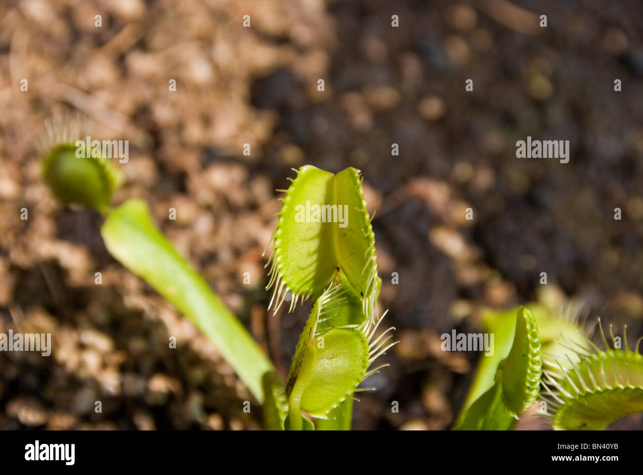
**Question:** I'm wondering how far the green stalk located at column 182, row 288 is from the point at column 560, row 110. I need it in millimetres. Number only.
**Answer:** 111

**Question:** I need the actual distance from the venus fly trap located at column 296, row 273 to the point at column 46, row 265, not the on-screen one. I need it in millimetres. Number only.
**Answer:** 67

**Question:** Work out which of the venus fly trap located at column 296, row 273 and the green stalk located at column 182, row 288 is closer to the camera.
**Answer:** venus fly trap

